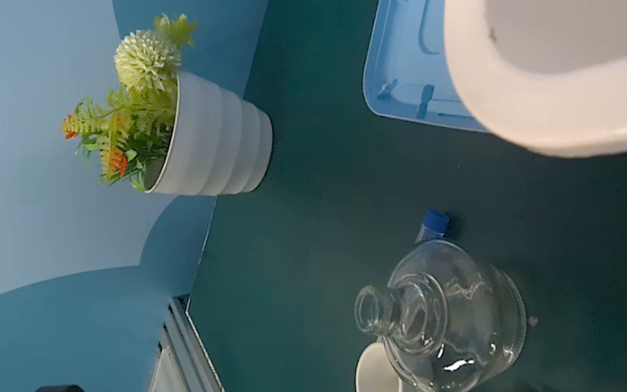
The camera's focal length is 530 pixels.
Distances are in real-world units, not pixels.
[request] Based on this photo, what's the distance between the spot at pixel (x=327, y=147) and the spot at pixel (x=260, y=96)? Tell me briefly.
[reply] approx 7.4 inches
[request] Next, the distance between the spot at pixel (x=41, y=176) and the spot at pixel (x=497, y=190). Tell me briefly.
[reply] It's about 22.2 inches.
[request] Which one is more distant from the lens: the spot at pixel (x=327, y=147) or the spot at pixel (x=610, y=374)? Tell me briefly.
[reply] That's the spot at pixel (x=327, y=147).
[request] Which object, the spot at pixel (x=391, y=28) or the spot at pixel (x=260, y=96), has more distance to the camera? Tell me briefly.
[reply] That's the spot at pixel (x=260, y=96).
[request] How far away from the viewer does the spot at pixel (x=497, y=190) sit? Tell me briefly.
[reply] The depth is 12.6 inches.
